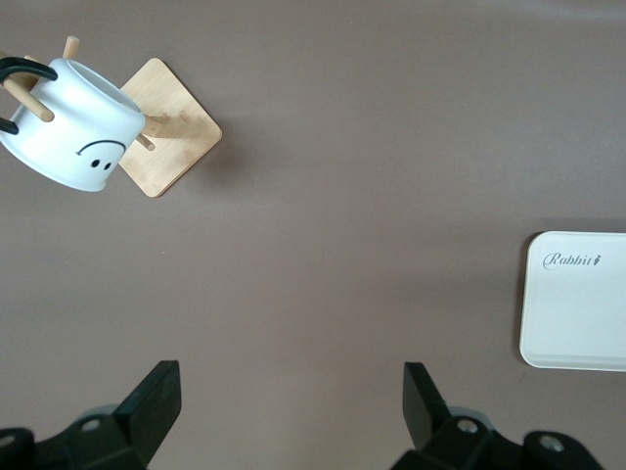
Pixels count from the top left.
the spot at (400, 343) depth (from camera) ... 62.2 cm
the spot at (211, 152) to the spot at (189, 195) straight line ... 7.9 cm
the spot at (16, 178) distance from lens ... 62.7 cm
